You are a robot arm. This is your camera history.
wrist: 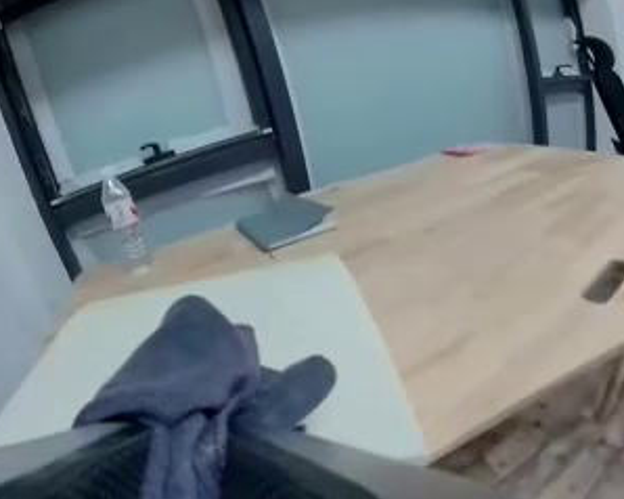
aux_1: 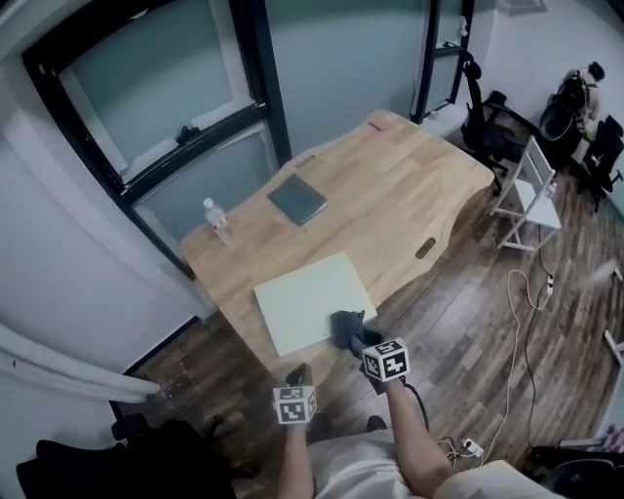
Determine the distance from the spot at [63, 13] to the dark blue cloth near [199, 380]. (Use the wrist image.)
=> It comes to 1348 mm.
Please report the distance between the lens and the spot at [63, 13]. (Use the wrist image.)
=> Close to 738 mm.
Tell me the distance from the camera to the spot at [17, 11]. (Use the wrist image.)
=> Close to 618 mm.
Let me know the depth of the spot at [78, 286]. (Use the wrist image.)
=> That's 585 mm.
